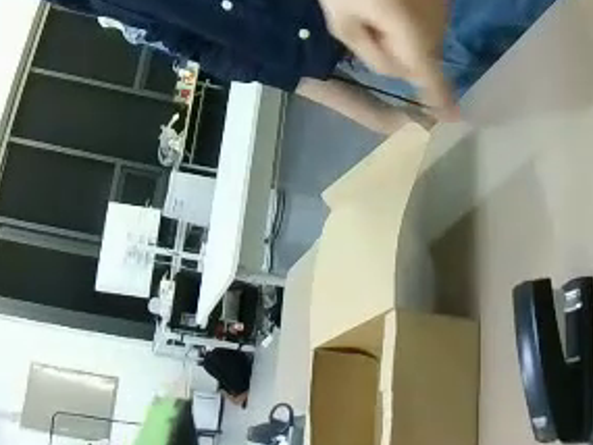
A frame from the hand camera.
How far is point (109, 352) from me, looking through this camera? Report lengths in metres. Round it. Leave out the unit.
6.2
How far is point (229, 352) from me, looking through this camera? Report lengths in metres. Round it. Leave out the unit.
5.0
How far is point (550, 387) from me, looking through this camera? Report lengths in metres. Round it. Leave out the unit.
0.5
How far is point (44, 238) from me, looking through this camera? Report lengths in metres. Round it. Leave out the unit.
6.3
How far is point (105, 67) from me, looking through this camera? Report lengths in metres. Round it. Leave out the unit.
6.9
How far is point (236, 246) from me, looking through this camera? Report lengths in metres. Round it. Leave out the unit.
2.1
